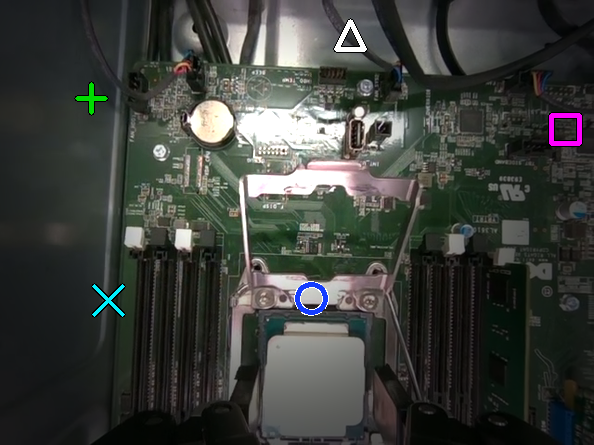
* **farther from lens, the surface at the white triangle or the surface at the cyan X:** the surface at the cyan X
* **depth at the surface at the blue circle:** 6.5 in
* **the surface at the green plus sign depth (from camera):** 5.7 in
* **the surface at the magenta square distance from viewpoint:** 7.0 in
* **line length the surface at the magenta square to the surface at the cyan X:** 9.0 in
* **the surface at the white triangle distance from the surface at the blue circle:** 4.2 in
